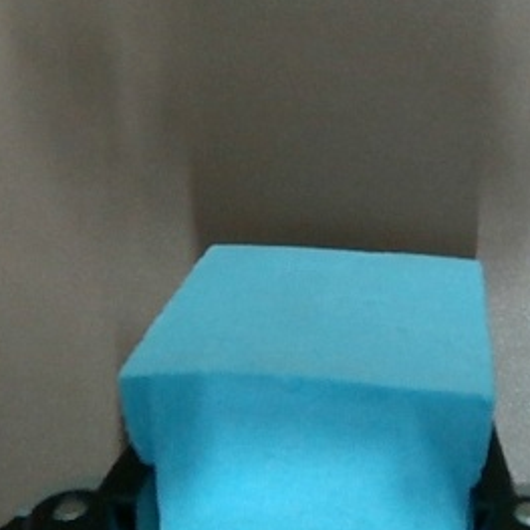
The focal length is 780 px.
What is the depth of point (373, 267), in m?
0.16
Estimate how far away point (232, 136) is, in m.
0.18
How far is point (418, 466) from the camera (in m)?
0.12
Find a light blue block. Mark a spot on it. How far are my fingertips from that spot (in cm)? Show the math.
Where the fingertips would meet: pixel (322, 469), depth: about 16.4 cm
Light blue block: pixel (309, 387), depth: about 11.9 cm
Forward = object depth - fingertip depth = 11.9 - 16.4 = -4.5 cm
Right of the fingertips: about 0.1 cm
Down from the fingertips: about -3.0 cm
Total distance = sqrt(forward^2 + right^2 + down^2) = sqrt((-4.5)^2 + 0.1^2 + (-3.0)^2) = 5.4 cm
